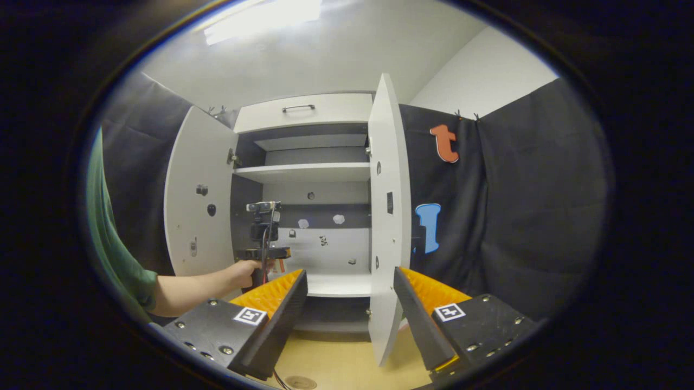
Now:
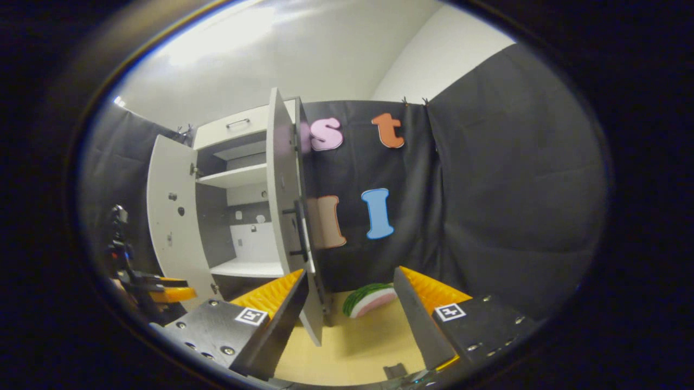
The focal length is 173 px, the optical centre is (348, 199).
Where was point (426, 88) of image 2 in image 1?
[473, 103]
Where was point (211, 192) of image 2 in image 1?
[248, 187]
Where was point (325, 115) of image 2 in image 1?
hidden
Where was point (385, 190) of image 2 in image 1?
[437, 206]
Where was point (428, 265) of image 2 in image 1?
[461, 281]
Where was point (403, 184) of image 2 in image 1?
[453, 201]
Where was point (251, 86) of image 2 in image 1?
[288, 76]
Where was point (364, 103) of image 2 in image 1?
[420, 110]
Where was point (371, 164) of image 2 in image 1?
[427, 177]
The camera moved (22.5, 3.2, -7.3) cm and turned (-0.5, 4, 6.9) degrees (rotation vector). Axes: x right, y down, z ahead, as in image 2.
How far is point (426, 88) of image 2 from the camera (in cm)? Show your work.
Match in image 1: (473, 103)
Lens distortion: too large to triangulate
Estimated depth: about 112.1 cm
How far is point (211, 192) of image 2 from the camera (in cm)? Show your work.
Match in image 1: (248, 187)
Lens distortion: too large to triangulate
Estimated depth: about 68.9 cm
